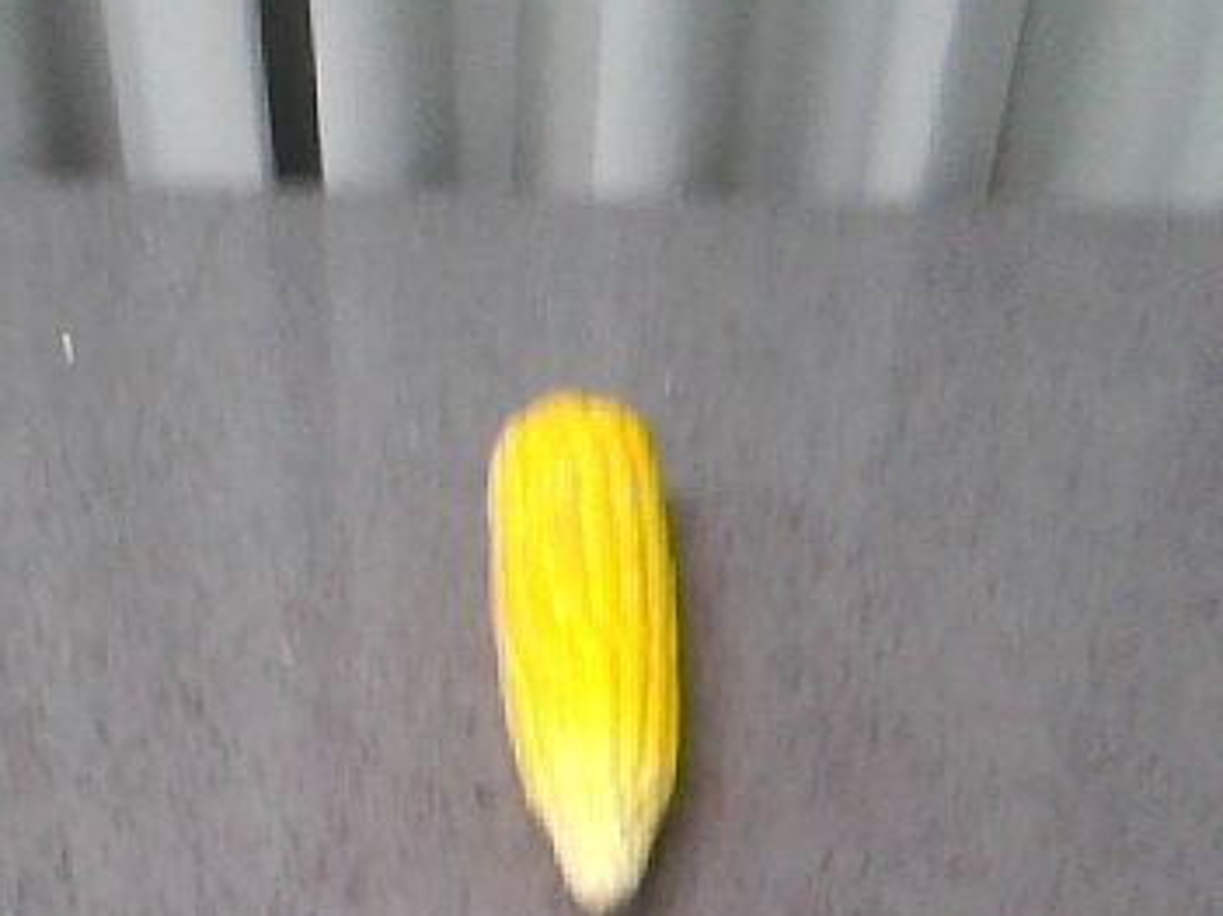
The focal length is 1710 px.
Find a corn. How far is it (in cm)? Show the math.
Pixel: (580, 520)
Endpoints: (498, 658), (676, 647)
Apparent size = √((676 - 498)² + (658 - 647)²) = 178 px
Physical size ≈ 4.5 cm
Depth = focal length · physical size / apparent size = 1710 · 4.5 / 178 = 43.2 cm
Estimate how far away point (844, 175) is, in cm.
70.9
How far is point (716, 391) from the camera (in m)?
0.593
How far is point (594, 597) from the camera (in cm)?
44.0
